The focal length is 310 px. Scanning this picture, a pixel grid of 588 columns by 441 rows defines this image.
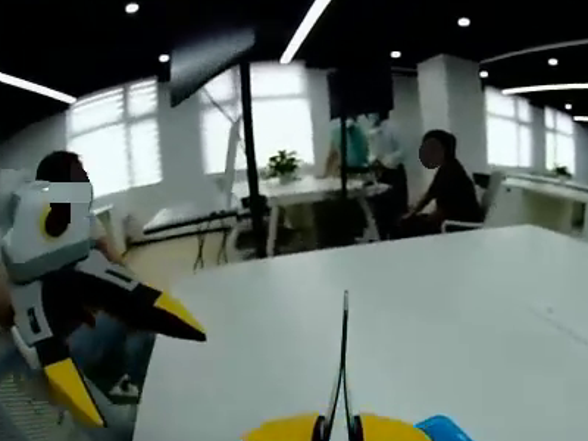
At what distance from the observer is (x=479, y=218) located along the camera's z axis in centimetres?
182.0

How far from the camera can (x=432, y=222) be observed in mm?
1949

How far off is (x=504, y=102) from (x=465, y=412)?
5.91 m

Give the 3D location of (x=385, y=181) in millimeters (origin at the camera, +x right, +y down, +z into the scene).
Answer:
(750, -334, 2485)

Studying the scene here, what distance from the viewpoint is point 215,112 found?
4.07m

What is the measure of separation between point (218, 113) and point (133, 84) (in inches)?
55.37

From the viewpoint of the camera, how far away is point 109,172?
152.13 inches

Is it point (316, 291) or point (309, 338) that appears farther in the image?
point (316, 291)

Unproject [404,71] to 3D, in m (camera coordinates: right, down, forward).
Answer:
(1.647, -2.422, 4.295)

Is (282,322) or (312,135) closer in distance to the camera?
(282,322)

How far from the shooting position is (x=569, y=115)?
4506 mm

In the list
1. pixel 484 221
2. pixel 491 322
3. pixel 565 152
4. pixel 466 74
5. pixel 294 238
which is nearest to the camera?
pixel 491 322

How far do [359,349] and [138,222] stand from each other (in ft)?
14.37

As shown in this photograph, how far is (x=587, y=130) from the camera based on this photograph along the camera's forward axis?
4.51 metres

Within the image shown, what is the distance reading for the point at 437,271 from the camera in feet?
1.89

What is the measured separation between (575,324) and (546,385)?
181 millimetres

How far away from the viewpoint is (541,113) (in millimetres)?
4478

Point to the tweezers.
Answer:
(344, 359)
